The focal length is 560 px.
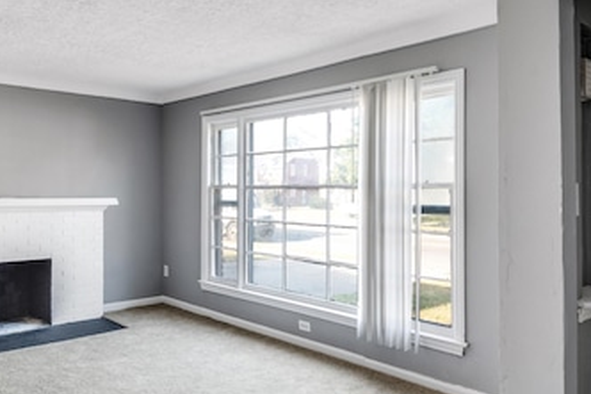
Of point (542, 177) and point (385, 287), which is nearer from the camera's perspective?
point (542, 177)

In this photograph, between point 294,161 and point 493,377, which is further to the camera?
point 294,161

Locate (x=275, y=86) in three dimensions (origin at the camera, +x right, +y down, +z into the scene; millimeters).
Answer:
(-197, -998, 5025)

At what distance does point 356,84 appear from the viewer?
164 inches

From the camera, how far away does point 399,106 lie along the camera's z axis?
387 cm

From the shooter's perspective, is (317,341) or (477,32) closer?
(477,32)

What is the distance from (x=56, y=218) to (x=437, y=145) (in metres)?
3.59

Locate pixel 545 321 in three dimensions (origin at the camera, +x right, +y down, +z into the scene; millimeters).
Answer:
(878, 438, 2097)

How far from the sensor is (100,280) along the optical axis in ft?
18.3

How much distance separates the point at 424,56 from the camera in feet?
12.6

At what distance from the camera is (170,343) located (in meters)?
4.74

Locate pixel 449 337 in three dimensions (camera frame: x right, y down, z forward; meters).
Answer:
(0.98, 0.91, 3.79)

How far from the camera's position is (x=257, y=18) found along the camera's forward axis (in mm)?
3549

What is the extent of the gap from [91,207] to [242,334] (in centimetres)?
198

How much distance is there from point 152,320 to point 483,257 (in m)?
3.32

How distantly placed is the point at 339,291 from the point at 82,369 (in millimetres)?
2032

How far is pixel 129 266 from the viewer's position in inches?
239

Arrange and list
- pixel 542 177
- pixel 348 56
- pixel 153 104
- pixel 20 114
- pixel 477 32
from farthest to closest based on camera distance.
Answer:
pixel 153 104, pixel 20 114, pixel 348 56, pixel 477 32, pixel 542 177

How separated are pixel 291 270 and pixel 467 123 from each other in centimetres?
207

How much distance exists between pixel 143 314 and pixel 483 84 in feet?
13.1

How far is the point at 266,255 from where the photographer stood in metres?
5.24

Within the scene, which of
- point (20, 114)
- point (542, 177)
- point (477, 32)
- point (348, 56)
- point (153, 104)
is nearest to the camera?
point (542, 177)

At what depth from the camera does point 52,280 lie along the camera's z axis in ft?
17.3
